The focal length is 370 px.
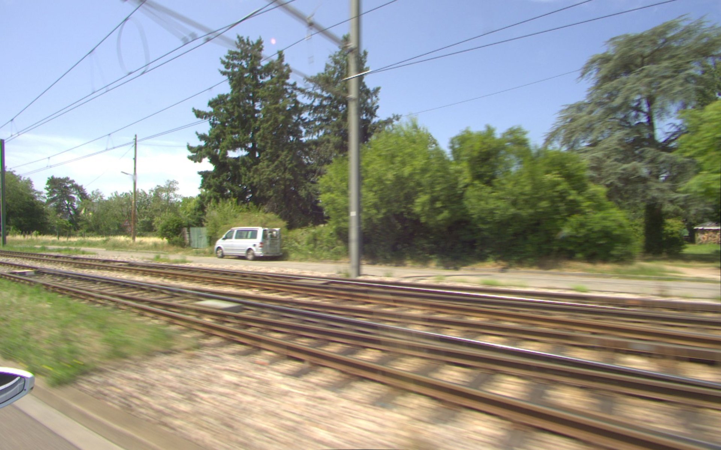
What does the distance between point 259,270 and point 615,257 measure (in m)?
14.2

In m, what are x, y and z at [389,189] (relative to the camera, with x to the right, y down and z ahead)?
(1.38, -1.95, 17.84)

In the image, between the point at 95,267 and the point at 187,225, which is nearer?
the point at 95,267

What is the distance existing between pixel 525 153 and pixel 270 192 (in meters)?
19.4

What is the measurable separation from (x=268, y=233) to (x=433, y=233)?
963 cm

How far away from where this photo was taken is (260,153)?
37.0m

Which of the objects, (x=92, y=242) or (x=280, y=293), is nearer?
(x=280, y=293)

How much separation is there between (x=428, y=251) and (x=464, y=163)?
4672mm

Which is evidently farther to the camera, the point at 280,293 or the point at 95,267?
the point at 95,267

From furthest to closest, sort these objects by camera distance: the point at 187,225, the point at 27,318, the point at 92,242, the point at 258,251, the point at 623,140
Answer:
the point at 92,242 > the point at 187,225 > the point at 623,140 > the point at 258,251 > the point at 27,318

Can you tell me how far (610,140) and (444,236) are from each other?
13600 mm

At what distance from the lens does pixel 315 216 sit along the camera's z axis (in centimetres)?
3830

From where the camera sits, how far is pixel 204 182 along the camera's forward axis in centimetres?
4179

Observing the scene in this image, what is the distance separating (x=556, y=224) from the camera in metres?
15.1

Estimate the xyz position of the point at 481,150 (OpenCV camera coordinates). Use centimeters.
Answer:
(530, -344, 1616)

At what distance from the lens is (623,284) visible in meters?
11.3

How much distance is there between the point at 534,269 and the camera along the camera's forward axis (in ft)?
50.5

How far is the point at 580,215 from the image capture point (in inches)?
587

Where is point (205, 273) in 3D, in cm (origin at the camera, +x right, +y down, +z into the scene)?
(-540, 141, 1280)

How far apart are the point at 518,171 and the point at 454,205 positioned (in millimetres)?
3130

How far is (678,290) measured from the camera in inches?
402

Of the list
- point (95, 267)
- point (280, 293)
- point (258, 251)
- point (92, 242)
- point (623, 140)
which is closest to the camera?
point (280, 293)

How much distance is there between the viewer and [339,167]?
20.6 metres
